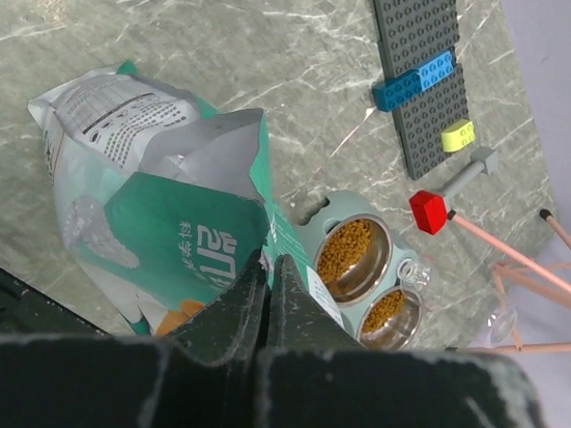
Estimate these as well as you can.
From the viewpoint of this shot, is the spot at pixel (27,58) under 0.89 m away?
Yes
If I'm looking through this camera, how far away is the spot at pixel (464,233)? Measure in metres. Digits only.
0.801
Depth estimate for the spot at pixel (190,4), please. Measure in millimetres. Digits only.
433
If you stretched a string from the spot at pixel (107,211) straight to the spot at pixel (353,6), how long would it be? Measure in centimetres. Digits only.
43.7
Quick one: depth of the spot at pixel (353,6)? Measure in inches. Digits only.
20.8
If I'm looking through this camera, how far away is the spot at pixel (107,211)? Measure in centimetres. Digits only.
20.8
